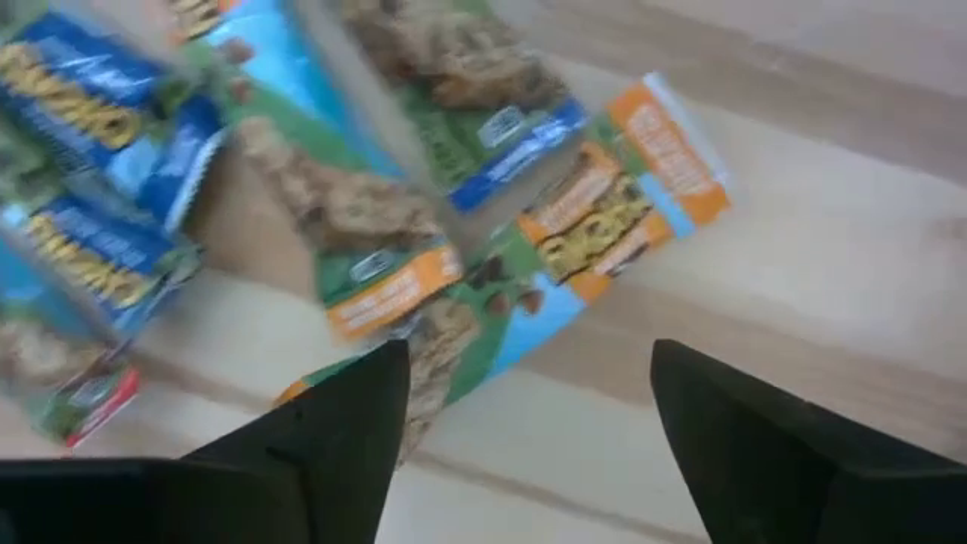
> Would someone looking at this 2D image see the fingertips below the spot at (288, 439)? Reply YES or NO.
NO
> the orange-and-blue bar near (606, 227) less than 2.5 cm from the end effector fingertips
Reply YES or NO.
NO
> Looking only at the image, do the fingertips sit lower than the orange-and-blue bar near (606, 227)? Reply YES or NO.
YES
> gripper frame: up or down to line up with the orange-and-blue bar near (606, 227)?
up
